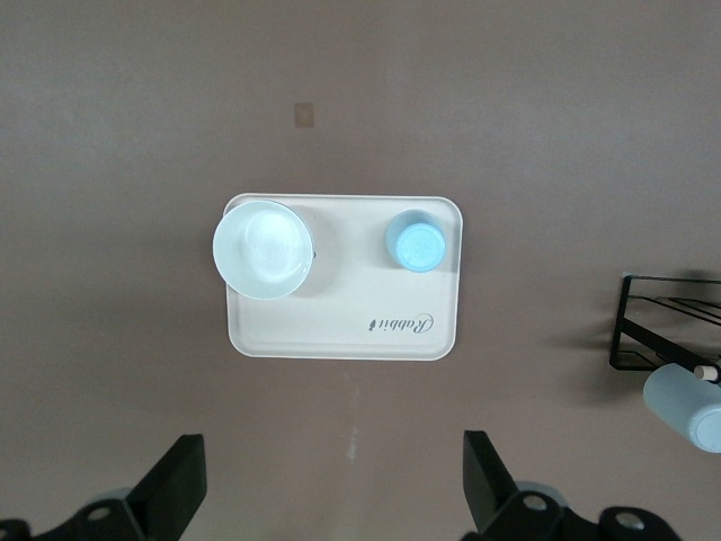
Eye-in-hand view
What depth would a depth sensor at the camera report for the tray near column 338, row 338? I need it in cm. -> Around 60.0 cm.
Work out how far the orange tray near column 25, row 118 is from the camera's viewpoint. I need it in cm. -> No orange tray in this image.
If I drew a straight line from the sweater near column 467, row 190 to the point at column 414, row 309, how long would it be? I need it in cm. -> Not in view.
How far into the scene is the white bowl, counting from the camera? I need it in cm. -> Around 55.9 cm.
